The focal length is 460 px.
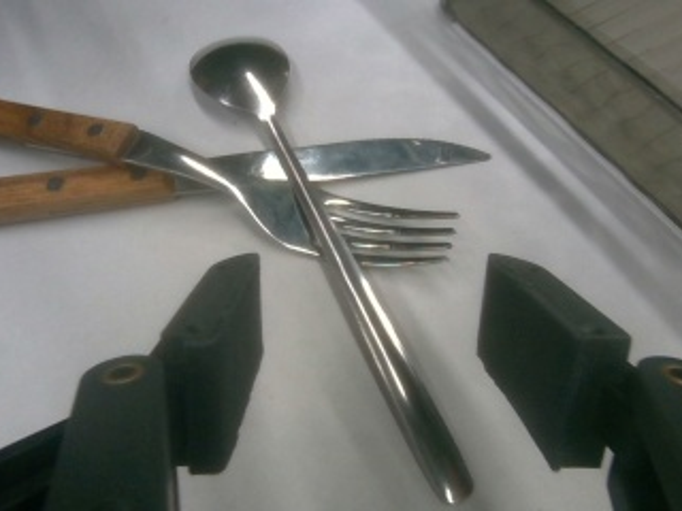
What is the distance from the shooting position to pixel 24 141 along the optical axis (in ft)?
0.497

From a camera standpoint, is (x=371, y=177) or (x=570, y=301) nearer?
(x=570, y=301)

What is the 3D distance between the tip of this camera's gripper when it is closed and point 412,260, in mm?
35

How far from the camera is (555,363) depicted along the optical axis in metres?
0.072

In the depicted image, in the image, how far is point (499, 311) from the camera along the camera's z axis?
9.0cm

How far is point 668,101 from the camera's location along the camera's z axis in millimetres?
128

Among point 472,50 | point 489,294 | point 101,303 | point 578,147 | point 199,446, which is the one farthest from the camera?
point 472,50

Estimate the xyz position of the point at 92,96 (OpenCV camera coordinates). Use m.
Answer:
(-0.097, -0.062, 0.177)

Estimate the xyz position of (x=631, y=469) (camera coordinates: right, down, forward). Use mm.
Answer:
(39, 28, 62)

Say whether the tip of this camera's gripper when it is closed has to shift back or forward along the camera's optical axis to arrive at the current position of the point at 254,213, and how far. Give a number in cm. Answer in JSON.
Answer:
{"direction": "forward", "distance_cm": 3.5}

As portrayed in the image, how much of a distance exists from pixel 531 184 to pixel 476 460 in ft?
0.295

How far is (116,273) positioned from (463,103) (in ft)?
0.442

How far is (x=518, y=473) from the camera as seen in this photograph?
0.386 ft

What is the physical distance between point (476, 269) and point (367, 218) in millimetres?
37

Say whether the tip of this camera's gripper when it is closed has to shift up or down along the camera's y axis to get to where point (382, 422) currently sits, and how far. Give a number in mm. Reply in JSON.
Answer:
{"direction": "down", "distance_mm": 38}

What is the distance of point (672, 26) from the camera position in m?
0.118

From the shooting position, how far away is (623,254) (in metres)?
0.144

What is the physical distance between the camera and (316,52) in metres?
0.185

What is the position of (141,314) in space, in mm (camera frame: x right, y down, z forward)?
(-60, 18, 138)

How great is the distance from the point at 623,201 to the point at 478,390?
0.081m

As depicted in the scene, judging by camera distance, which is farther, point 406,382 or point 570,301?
point 406,382

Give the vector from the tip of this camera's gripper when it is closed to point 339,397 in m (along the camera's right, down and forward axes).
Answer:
(-0.006, 0.032, 0.014)

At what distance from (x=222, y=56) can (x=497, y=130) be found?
4.26 inches

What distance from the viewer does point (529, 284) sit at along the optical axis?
0.269 feet

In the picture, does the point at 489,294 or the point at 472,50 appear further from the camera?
the point at 472,50

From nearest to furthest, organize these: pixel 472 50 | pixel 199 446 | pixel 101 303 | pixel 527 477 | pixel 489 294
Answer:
pixel 199 446, pixel 489 294, pixel 527 477, pixel 101 303, pixel 472 50
